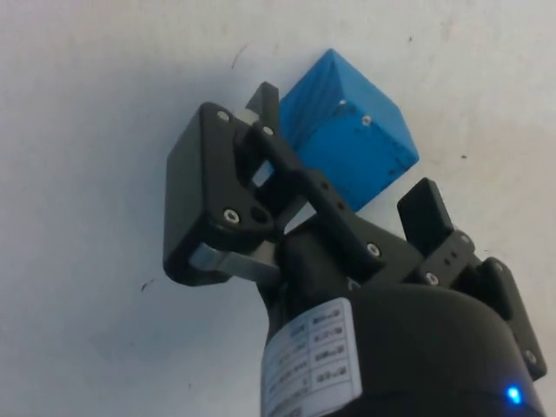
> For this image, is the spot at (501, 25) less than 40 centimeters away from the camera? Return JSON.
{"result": true}
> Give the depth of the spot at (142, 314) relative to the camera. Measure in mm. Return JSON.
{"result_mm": 374}
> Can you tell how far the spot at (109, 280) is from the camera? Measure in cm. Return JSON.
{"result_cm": 35.0}
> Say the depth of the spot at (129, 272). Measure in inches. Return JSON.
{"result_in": 13.6}
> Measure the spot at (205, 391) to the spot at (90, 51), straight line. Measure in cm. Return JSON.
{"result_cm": 29.7}
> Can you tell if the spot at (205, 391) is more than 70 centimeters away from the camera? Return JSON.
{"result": false}
